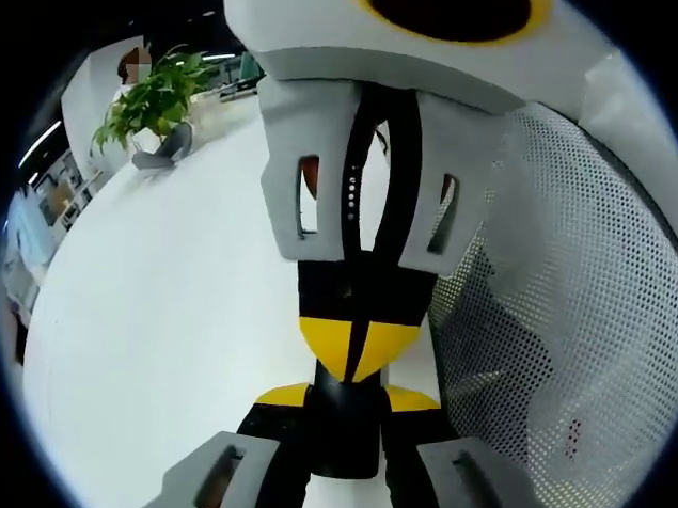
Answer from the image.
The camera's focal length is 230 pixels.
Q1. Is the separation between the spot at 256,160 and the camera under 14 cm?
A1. No.

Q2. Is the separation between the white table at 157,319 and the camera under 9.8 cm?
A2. No.

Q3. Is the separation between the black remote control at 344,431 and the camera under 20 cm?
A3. Yes.

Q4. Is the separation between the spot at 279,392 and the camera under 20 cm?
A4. Yes.

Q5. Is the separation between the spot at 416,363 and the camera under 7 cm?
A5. No.

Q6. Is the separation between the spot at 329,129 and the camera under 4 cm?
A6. No.

